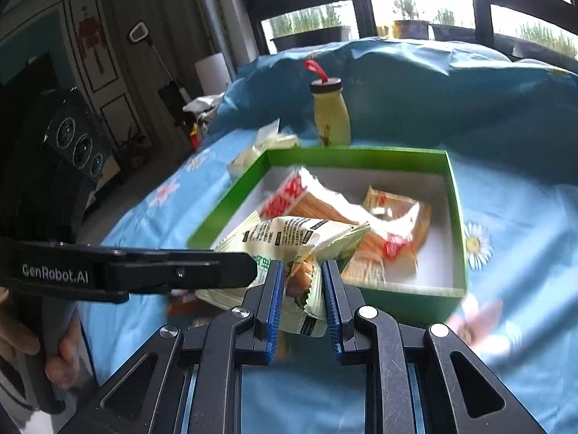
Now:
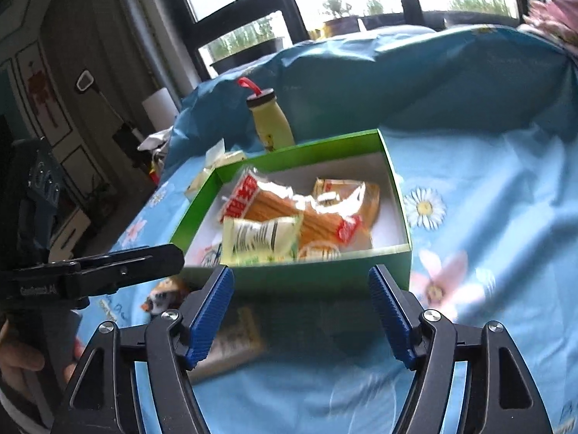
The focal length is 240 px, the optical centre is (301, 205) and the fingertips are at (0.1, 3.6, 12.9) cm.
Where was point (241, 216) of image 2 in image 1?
[285, 213]
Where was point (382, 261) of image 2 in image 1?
[434, 300]
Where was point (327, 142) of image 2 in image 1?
[389, 151]
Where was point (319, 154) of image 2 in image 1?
[377, 161]
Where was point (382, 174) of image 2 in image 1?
[439, 198]
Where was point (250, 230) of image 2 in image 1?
[298, 230]
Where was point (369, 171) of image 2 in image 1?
[425, 191]
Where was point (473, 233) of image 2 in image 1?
[513, 283]
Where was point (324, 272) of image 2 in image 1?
[371, 296]
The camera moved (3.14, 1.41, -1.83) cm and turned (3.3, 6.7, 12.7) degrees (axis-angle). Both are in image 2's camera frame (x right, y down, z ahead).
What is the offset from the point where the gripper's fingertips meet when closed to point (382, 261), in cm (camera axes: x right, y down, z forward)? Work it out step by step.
Match in image 1: (434, 300)
Lens distortion: too large to triangulate
Estimated depth ≈ 17.0 cm
Right of the camera ≈ 6.1 cm
Down from the camera ≈ 4.2 cm
Offset = (right, down, depth) − fingertips = (6.1, 4.2, 17.0) − (0.1, 3.6, 12.9) = (6.0, 0.6, 4.1) cm
Between the fingers? no
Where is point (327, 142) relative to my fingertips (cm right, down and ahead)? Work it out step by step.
Match in image 1: (389, 151)
Lens distortion: too large to triangulate
Estimated depth ≈ 32.5 cm
Right of the camera ≈ 3.6 cm
Down from the camera ≈ -8.7 cm
Offset = (right, down, depth) − fingertips = (3.6, -8.7, 32.5) − (0.1, 3.6, 12.9) = (3.5, -12.3, 19.6) cm
Between the fingers? no
